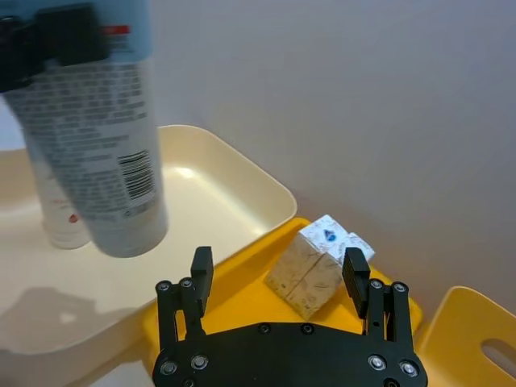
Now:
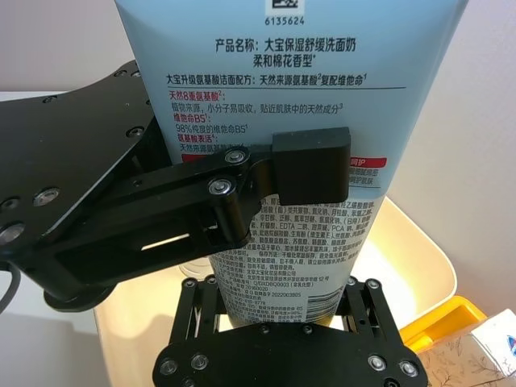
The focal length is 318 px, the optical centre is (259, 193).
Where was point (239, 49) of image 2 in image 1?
out of view
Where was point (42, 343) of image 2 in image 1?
out of view
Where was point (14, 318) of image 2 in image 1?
out of view
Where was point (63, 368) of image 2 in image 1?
out of view
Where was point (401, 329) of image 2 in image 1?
[251, 244]
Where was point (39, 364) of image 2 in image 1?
out of view
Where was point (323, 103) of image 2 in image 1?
out of view
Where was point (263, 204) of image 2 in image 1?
[44, 67]
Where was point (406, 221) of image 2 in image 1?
[257, 170]
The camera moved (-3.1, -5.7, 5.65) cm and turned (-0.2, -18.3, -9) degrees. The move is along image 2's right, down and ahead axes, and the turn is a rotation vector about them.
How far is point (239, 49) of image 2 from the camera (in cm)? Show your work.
In image 1: out of view, so can't triangulate
Estimated depth ≈ 6.0 cm
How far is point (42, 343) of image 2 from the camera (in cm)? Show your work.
In image 1: out of view, so can't triangulate
Estimated depth ≈ 27.5 cm
